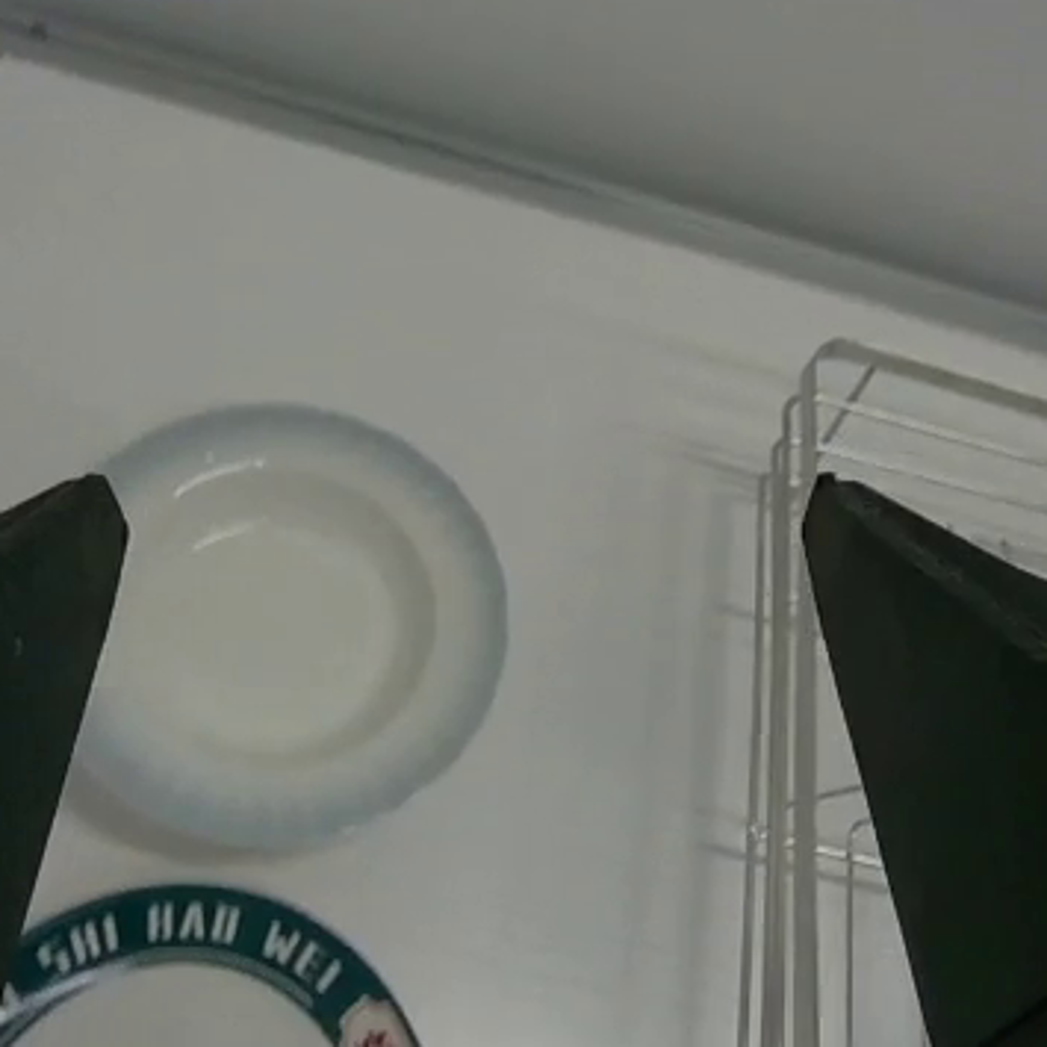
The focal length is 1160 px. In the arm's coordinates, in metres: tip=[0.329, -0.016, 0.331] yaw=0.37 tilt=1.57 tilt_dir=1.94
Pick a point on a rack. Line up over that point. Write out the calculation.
Rack: at (791, 626)
Going straight down, the gripper lands at: (244, 1002)
Offset right in the picture ≈ 0.222 m
Offset up in the picture ≈ 0.160 m
Picture right, in the arm's axes = (cos(yaw), sin(yaw)) = (cos(0.37), sin(0.37)) = (0.932, 0.362)
Picture up, in the arm's axes = (-sin(yaw), cos(yaw)) = (-0.362, 0.932)
Move = offset right * picture right + offset up * picture up = 0.222 * (0.932, 0.362) + 0.160 * (-0.362, 0.932) = (0.149, 0.229) m
New position = tip + move = (0.329, -0.016) + (0.149, 0.229) = (0.478, 0.213) m
Distance to move = sqrt(0.149^2 + 0.229^2) = 0.273 m
Lined up before moving (within 0.02 m)? 0.273 >= 0.02, so no
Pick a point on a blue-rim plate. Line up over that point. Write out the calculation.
Blue-rim plate: at (190, 980)
Going straight down, the gripper lands at: (244, 1002)
Offset right in the picture ≈ -0.018 m
Offset up in the picture ≈ 0.006 m
Picture right, in the arm's axes = (cos(yaw), sin(yaw)) = (cos(0.37), sin(0.37)) = (0.932, 0.362)
Picture up, in the arm's axes = (-sin(yaw), cos(yaw)) = (-0.362, 0.932)
Move = offset right * picture right + offset up * picture up = -0.018 * (0.932, 0.362) + 0.006 * (-0.362, 0.932) = (-0.019, -0.001) m
New position = tip + move = (0.329, -0.016) + (-0.019, -0.001) = (0.310, -0.017) m
Distance to move = sqrt((-0.019)^2 + (-0.001)^2) = 0.019 m
Lined up before moving (within 0.02 m)? 0.019 < 0.02, so yes
